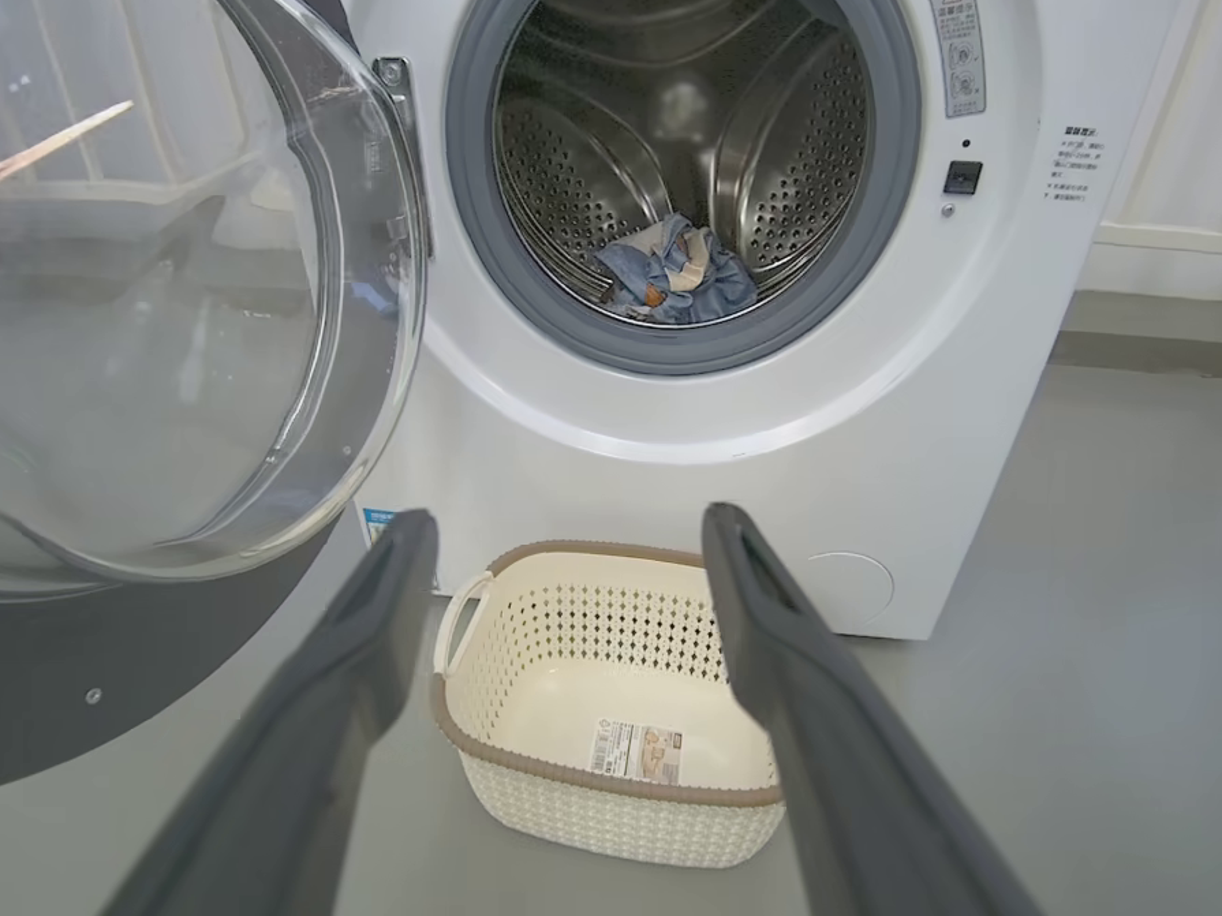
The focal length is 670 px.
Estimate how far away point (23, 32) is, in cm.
20.4
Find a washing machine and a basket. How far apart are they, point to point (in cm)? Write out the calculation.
Washing machine: pixel (804, 408), depth ≈ 52.5 cm
Basket: pixel (611, 743), depth ≈ 55.4 cm
Difference across the image ≈ 31.9 cm
Depth difference = 55.4 - 52.5 = 2.9 cm
Straight-line distance = sqrt(difference across the image^2 + depth difference^2) = sqrt(31.9^2 + 2.9^2) = 32.0 cm
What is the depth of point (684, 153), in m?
0.684
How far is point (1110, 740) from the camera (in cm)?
54.5
